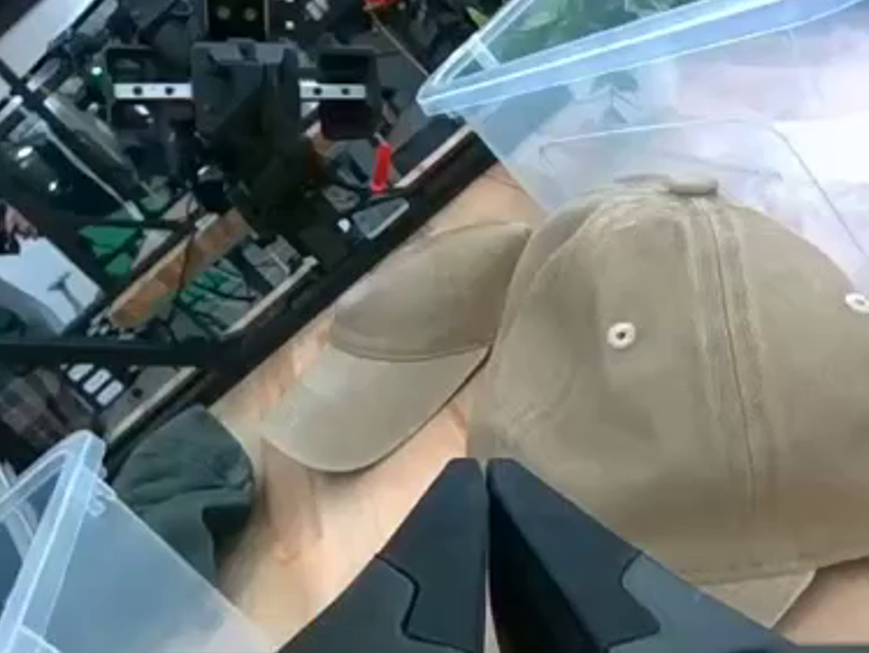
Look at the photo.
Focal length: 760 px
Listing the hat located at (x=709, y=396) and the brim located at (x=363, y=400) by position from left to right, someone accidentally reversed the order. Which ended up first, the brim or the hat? the hat
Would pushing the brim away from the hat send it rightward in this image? no
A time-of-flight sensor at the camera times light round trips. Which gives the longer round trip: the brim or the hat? the brim
